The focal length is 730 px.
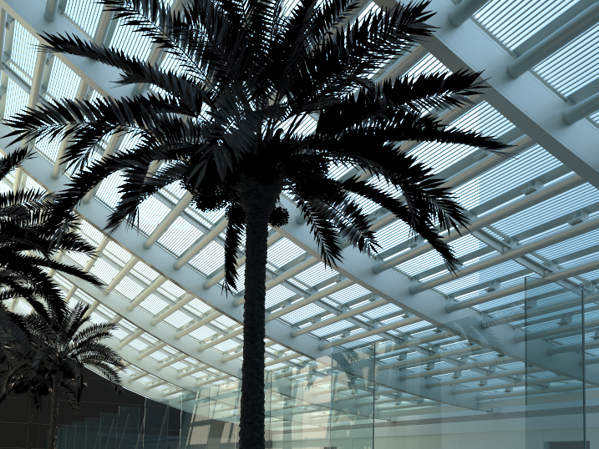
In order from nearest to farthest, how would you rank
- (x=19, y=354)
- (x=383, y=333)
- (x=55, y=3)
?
(x=55, y=3)
(x=383, y=333)
(x=19, y=354)

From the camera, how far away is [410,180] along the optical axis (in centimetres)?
736

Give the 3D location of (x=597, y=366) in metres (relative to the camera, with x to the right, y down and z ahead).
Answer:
(2.04, 0.97, 4.98)

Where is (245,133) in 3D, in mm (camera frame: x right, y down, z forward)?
(-467, -755, 6518)

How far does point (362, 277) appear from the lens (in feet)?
49.4

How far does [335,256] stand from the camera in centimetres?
1027

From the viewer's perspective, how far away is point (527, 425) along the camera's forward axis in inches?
187

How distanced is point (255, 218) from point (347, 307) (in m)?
10.6

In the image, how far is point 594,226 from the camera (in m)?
11.3

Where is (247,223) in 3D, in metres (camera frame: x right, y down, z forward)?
(-0.57, -0.01, 8.18)

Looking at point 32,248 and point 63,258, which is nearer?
point 32,248

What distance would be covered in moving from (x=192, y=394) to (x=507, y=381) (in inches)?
306

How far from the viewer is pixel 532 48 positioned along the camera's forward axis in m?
9.20

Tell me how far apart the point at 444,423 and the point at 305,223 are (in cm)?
874

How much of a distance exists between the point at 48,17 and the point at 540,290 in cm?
1127

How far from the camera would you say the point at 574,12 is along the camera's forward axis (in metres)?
8.99

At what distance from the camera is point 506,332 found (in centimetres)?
589

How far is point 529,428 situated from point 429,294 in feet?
36.0

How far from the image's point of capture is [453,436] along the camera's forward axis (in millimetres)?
6224

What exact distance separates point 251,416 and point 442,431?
6.81 ft

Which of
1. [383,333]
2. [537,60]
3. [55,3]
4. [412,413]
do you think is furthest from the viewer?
[383,333]

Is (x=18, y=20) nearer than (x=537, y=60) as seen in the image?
No

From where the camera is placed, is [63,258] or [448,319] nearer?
[448,319]
